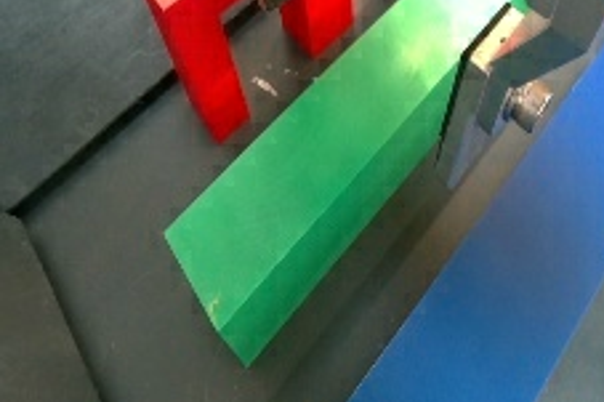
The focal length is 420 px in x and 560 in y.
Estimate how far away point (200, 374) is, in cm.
16.3
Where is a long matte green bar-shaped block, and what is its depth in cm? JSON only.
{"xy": [267, 232], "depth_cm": 14.7}
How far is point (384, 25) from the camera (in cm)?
18.6
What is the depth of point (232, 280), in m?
0.140
